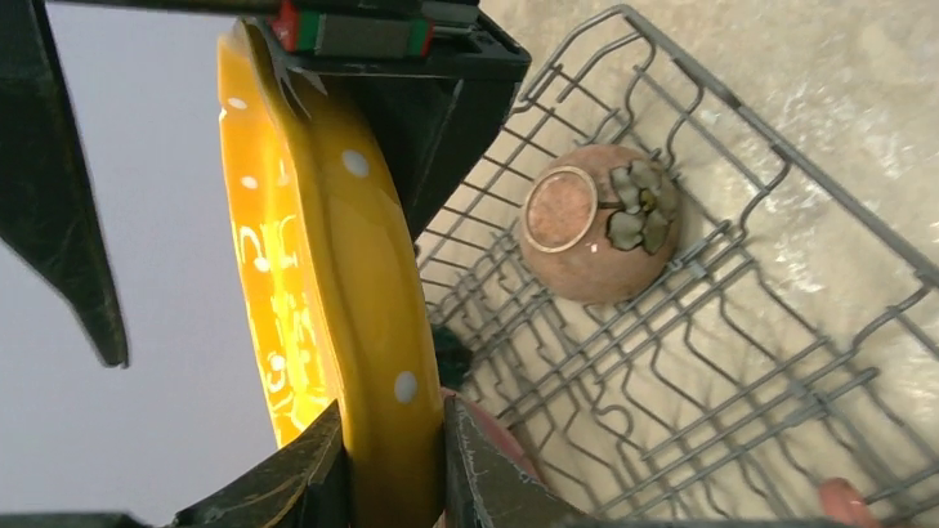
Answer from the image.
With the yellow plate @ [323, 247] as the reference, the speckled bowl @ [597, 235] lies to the right in the picture.
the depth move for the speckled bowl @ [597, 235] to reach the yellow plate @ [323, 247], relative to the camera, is closer
